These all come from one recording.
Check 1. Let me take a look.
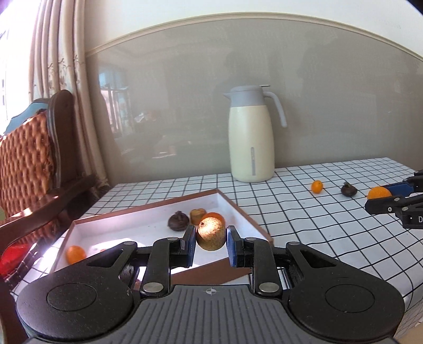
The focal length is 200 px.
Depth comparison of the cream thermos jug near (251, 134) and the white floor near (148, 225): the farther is the cream thermos jug.
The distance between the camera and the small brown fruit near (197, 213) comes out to 38.7 cm.
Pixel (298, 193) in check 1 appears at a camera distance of 46.5 cm.
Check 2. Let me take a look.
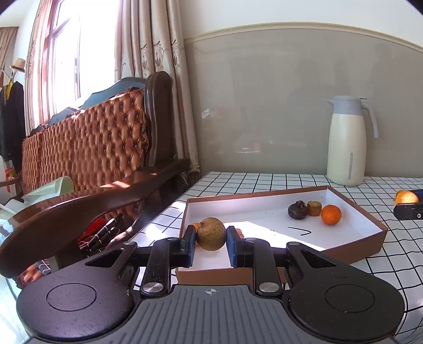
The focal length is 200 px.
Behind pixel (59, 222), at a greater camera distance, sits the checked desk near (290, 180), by 34.8 cm.
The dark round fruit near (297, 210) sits 37.1 cm from the camera.
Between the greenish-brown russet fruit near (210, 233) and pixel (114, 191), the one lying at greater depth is pixel (114, 191).
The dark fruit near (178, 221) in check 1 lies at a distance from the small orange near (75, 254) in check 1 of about 20.5 cm.
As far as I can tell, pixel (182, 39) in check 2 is 62.4 cm from the camera.
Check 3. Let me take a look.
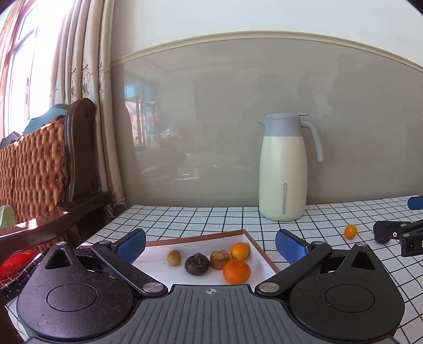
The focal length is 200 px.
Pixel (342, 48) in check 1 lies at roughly 50.1 cm from the camera.
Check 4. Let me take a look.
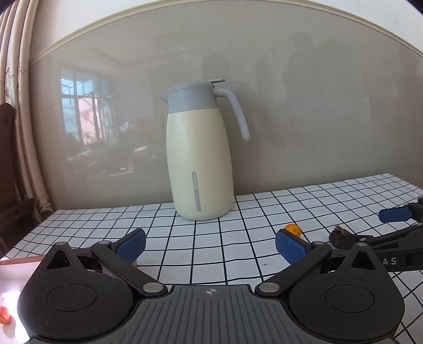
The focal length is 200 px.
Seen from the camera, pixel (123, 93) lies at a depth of 44.8 cm.
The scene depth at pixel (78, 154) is 49.3 cm.
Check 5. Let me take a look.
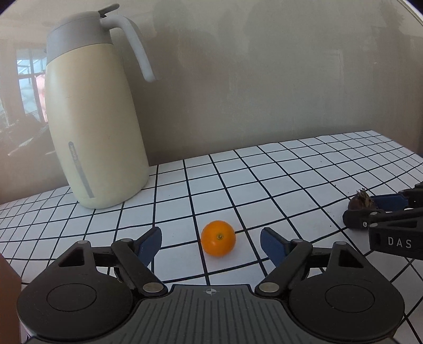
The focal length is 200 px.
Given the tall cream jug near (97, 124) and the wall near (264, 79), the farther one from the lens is the wall.
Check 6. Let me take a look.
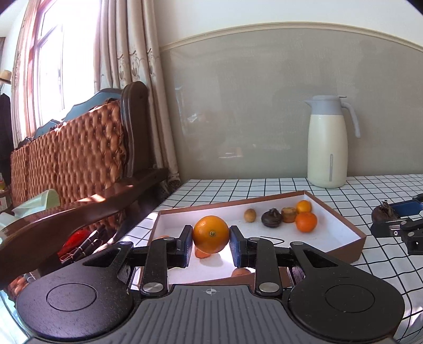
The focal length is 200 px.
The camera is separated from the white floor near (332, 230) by 31.4 cm.
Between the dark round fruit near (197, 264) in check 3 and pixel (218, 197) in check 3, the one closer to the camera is the dark round fruit near (197, 264) in check 3.
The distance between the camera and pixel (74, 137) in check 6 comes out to 69.1 cm.
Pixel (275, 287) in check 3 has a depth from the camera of 6.0 cm.
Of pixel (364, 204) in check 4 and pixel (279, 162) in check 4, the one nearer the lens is pixel (364, 204) in check 4.
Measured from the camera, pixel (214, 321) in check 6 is 4.6 cm away.
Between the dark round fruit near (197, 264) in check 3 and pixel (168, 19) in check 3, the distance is 79.0 cm.
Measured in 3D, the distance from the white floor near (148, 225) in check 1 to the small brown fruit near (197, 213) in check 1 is 11.2 cm.
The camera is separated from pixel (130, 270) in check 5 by 7.0 cm.
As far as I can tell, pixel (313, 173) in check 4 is 51.8 cm from the camera.
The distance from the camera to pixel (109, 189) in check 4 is 52.6 cm.
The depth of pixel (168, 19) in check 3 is 53.6 cm.
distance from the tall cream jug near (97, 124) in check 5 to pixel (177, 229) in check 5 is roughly 15.6 cm
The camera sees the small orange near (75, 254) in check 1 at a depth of 26.8 cm.
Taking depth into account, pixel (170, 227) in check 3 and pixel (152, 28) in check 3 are 71.3 cm apart.
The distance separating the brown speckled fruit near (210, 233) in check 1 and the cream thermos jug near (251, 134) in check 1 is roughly 42.7 cm.
